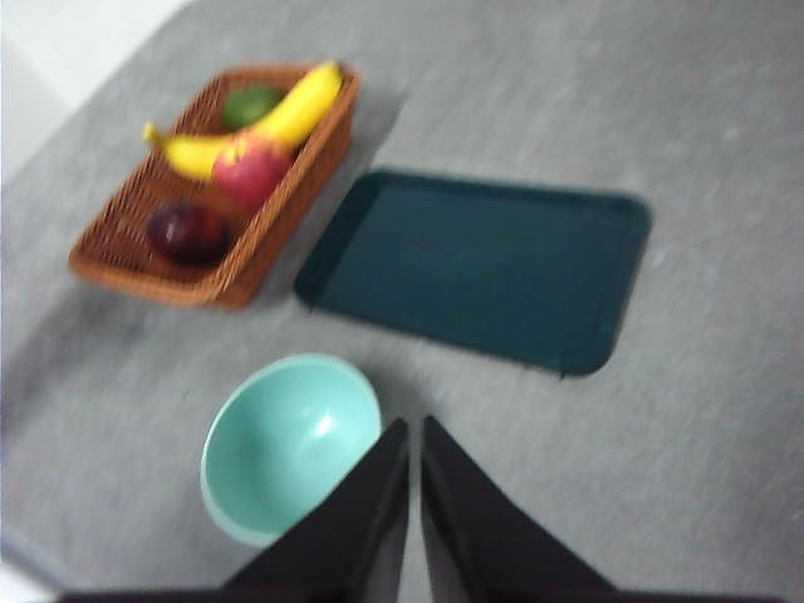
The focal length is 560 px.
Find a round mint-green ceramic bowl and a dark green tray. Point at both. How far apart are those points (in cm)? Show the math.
Round mint-green ceramic bowl: at (299, 423), depth ≈ 40.3 cm
Dark green tray: at (518, 273), depth ≈ 43.5 cm
Offset in the image plane ≈ 19.5 cm
Depth offset = 43.5 − 40.3 = 3.2 cm
Total distance = √(offset in the image plane² + depth offset²) = √(19.5² + 3.2²) = 19.8 cm
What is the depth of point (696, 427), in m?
0.342
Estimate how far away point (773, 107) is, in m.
0.454
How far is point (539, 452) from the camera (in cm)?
36.0
